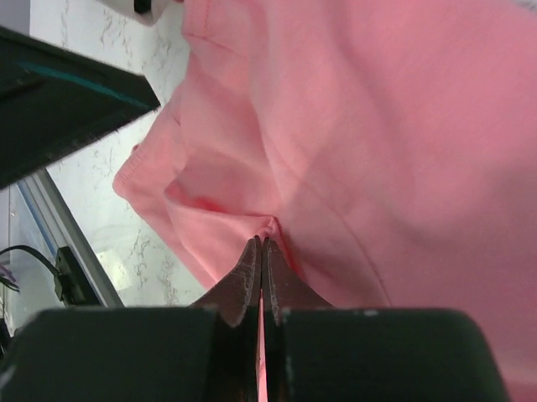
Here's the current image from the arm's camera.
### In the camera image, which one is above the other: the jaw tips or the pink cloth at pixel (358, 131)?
the pink cloth at pixel (358, 131)

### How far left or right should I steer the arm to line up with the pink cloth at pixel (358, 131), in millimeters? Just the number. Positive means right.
+31

